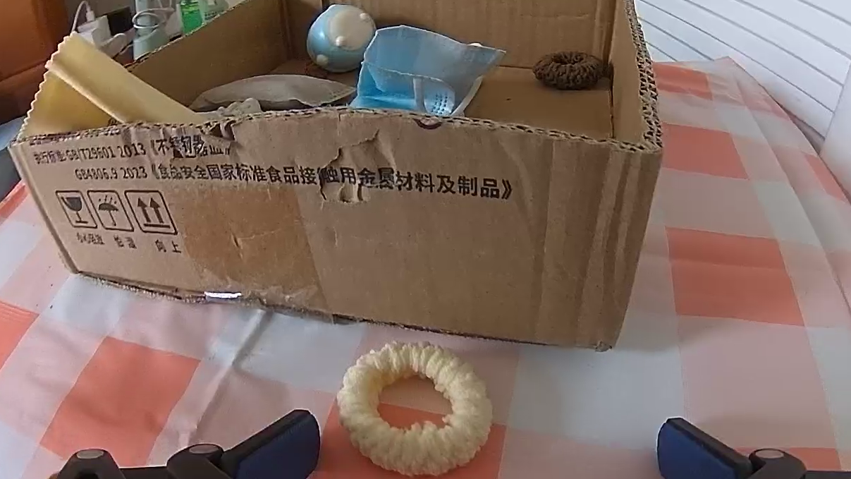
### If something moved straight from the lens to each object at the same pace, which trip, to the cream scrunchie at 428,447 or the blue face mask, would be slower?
The blue face mask.

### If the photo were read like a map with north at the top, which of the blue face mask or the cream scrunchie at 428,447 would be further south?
The cream scrunchie.

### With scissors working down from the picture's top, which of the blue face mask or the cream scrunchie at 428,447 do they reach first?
The blue face mask.

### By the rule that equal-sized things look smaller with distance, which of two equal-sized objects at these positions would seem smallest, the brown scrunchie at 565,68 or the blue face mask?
The brown scrunchie.

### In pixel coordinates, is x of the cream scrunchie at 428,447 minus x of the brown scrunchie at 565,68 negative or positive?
Negative.

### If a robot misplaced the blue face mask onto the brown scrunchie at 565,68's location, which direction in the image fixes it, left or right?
Left.

